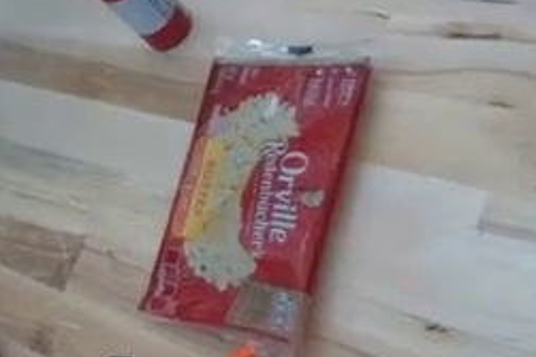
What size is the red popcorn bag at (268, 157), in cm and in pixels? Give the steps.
Real span ≈ 17.4 cm
Endpoints: (218, 328), (301, 47)
Apparent span = √((301 − 218)² + (328 − 47)²) = 293 px
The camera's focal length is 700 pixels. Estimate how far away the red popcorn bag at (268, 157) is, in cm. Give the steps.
Depth = focal length × real span / apparent span = 700 × 17.4 / 293 = 41.6 cm
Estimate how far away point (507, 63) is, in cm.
35.4
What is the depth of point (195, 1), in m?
0.471
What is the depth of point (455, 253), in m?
0.342
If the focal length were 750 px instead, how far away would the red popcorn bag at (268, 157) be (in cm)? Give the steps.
Depth = focal length × real span / apparent span = 750 × 17.4 / 293 = 44.5 cm
